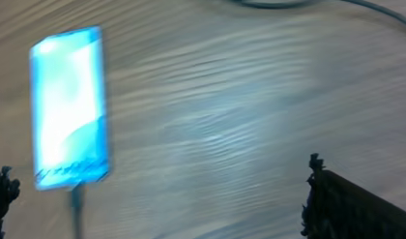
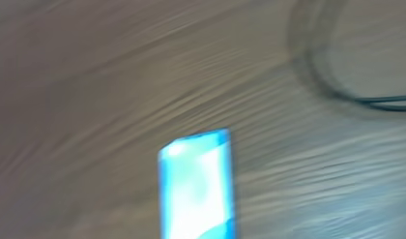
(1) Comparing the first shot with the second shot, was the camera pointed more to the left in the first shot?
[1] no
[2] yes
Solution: 1
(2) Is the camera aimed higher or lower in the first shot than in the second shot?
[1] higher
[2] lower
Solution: 2
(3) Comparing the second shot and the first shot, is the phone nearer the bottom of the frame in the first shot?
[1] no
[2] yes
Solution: 1
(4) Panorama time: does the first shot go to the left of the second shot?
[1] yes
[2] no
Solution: 2
